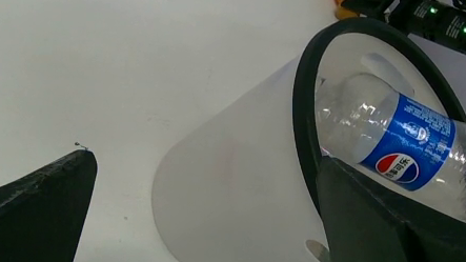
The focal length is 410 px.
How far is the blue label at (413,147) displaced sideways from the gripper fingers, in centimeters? For the blue label at (413,147): 12.7 centimeters to the right.
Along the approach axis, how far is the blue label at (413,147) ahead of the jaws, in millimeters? Around 68 millimeters to go.
